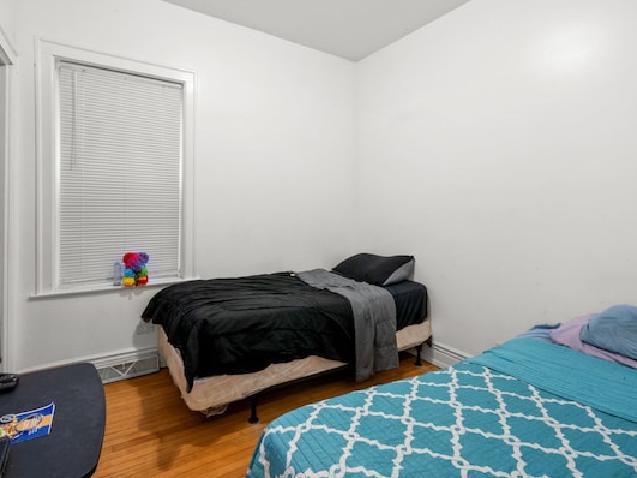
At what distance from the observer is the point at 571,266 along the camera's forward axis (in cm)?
225

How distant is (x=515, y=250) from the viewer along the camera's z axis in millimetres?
2527

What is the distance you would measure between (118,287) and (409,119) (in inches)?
110

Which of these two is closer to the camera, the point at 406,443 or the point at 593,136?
the point at 406,443

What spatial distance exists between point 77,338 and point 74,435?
6.25 feet

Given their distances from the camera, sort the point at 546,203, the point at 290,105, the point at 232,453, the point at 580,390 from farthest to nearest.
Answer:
1. the point at 290,105
2. the point at 546,203
3. the point at 232,453
4. the point at 580,390

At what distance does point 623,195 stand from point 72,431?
2676 millimetres

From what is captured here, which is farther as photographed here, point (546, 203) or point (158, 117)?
point (158, 117)

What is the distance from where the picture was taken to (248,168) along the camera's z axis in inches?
126

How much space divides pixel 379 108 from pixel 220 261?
2.11 metres

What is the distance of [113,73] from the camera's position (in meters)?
2.63

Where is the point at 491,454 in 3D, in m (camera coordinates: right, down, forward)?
(0.52, 0.65, 1.12)

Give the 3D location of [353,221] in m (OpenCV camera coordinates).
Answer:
(0.37, -0.19, 3.91)

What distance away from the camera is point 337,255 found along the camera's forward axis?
3.82 metres

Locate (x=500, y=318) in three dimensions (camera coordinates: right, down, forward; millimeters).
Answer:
(1284, 565, 2622)

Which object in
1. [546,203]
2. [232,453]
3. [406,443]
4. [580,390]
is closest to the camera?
[406,443]

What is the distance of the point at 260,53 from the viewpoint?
10.6 ft

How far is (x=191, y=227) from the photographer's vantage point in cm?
294

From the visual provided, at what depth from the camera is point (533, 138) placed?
240 centimetres

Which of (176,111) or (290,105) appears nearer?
(176,111)

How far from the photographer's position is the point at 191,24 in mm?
2867

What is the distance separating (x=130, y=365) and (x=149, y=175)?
147cm

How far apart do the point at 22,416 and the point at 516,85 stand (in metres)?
3.06
